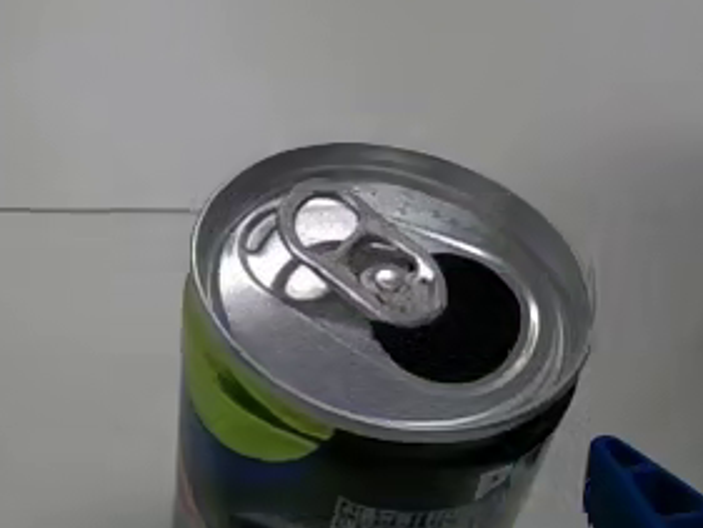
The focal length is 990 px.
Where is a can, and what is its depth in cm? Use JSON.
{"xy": [366, 396], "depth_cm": 11.3}
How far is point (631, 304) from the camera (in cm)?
27.6
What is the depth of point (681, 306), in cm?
27.6
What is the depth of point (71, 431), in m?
0.228
